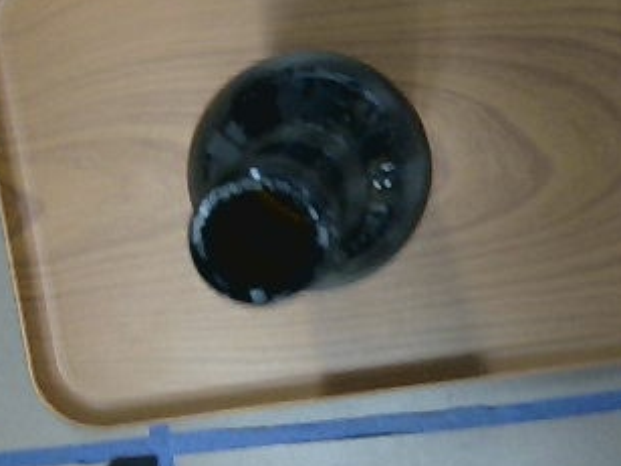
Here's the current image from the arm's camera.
> Give me the range from the camera to the tray seen at 561,57.
0.413 m
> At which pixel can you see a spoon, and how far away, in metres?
can't see any spoon
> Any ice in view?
no
